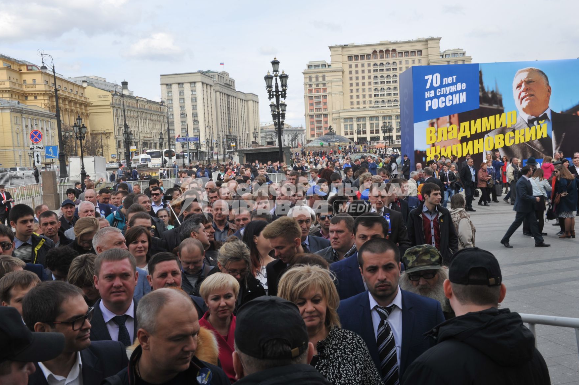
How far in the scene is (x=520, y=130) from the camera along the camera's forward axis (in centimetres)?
2536

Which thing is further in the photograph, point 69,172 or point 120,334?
point 69,172

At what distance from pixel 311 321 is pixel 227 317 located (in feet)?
2.96

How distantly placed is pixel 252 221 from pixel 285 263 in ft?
3.91

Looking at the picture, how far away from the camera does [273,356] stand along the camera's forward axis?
6.11 ft

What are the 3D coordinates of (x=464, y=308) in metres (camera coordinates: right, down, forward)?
(0.82, 0.54, 2.37)

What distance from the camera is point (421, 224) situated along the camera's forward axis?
745 cm

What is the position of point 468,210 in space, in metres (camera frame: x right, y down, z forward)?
(6.70, 0.68, 18.86)

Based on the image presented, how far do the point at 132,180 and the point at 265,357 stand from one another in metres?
29.2

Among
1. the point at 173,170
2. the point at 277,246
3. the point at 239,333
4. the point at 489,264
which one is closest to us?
the point at 239,333

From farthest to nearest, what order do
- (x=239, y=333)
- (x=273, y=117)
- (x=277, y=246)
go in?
(x=273, y=117)
(x=277, y=246)
(x=239, y=333)

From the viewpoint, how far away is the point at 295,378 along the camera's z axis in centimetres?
179

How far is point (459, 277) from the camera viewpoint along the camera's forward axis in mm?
2408

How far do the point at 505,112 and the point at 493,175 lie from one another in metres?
5.67

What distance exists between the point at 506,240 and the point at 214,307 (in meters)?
10.1

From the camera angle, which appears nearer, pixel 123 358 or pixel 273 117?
pixel 123 358

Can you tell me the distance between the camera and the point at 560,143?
25617 mm

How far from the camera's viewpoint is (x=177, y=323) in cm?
247

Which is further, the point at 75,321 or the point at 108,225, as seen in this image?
the point at 108,225

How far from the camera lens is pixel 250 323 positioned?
1.96 metres

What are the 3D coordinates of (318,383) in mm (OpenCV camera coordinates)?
(103, 686, 1806)

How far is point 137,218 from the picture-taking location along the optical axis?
6701mm

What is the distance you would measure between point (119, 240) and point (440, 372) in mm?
3959
